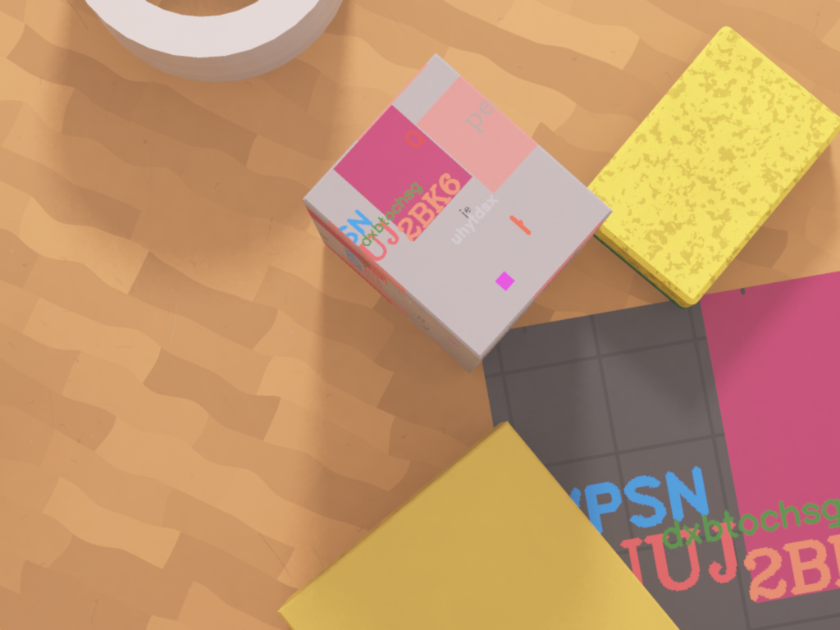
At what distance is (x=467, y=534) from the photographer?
65.8 cm

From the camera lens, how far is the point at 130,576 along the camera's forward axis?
2.364 ft

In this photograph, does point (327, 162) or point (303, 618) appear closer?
point (303, 618)

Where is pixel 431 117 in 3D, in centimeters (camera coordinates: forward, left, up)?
(59.8, -0.4, 6.1)

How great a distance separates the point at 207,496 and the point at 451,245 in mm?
179

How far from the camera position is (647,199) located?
2.306 ft

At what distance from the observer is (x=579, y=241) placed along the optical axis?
1.953ft

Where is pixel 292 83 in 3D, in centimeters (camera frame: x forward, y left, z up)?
(73.3, 4.8, 8.8)

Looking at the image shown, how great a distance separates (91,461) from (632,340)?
0.21m

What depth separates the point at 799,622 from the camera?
2.359ft

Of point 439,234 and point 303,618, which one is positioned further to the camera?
point 303,618

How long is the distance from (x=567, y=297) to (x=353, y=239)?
15.3cm

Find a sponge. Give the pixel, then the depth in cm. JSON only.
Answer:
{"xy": [709, 167], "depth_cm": 70.4}

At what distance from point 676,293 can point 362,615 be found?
0.539ft

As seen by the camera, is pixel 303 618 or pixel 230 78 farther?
pixel 230 78

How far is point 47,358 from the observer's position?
2.382ft

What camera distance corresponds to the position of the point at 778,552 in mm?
721

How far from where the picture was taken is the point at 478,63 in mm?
733
